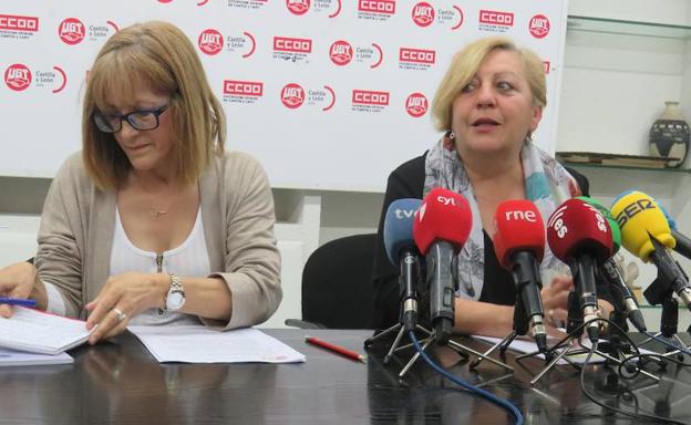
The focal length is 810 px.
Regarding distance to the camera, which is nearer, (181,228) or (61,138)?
(181,228)

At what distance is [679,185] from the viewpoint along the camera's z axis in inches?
143

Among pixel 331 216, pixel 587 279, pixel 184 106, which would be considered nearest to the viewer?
pixel 587 279

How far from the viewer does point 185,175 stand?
1.82 metres

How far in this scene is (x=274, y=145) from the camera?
9.97 feet

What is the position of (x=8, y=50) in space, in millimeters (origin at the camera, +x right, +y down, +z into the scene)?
(-1172, -564, 2801)

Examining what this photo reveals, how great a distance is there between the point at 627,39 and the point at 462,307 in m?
2.37

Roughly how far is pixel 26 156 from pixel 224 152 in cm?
123

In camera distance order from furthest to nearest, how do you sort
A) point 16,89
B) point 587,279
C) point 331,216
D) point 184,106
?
point 331,216 → point 16,89 → point 184,106 → point 587,279

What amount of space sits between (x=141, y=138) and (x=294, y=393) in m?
0.81

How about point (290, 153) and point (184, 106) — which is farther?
point (290, 153)

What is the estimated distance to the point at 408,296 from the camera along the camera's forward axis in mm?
1137

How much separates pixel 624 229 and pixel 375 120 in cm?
187

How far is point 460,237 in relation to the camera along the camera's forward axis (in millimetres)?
1135

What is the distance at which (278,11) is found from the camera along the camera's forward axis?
3004mm

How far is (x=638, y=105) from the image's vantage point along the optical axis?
143 inches

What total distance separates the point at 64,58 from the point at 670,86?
2.60m

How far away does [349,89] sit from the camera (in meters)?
3.09

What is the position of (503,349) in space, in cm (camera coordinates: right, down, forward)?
(28, 25, 145)

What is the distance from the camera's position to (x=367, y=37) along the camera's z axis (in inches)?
121

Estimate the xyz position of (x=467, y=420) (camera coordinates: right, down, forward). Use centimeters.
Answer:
(15, 26, 102)

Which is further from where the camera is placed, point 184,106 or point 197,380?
point 184,106

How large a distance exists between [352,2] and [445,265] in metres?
2.15
